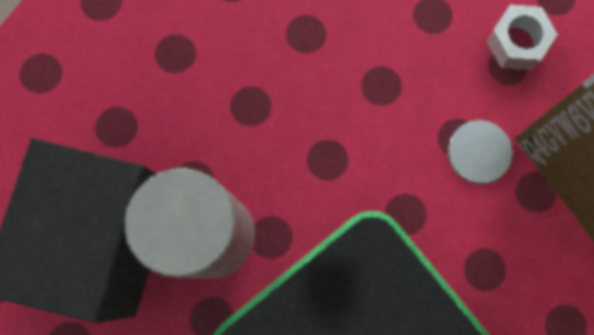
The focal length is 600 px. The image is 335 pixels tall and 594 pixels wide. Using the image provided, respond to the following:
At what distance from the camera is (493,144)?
0.204 meters

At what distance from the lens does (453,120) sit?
0.685ft

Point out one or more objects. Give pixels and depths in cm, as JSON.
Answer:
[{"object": "cylinder", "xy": [188, 225], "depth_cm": 16.2}, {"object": "coin", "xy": [480, 151], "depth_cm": 20.4}, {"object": "block", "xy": [68, 236], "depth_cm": 17.2}, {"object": "nut", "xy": [532, 26], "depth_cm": 20.9}]

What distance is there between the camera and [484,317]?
19.5 cm

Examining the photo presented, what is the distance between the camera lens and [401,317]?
0.620ft

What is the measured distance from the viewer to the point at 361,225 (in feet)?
0.641

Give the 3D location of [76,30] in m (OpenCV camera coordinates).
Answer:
(-0.077, -0.048, 0.223)

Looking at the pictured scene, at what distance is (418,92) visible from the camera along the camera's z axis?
0.211m

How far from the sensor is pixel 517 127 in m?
0.207

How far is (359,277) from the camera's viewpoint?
0.630 feet
